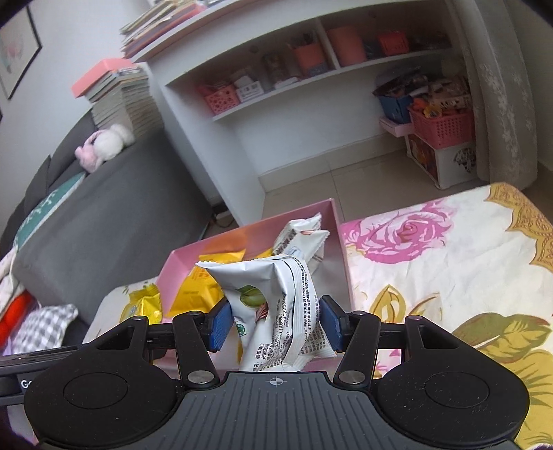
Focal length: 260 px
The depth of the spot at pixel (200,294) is 10.5 inches.
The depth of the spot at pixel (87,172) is 28.2 inches.
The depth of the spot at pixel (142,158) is 30.9 inches.
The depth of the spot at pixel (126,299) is 16.0 inches.
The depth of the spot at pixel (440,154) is 26.3 inches.
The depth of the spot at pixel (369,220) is 12.3 inches.
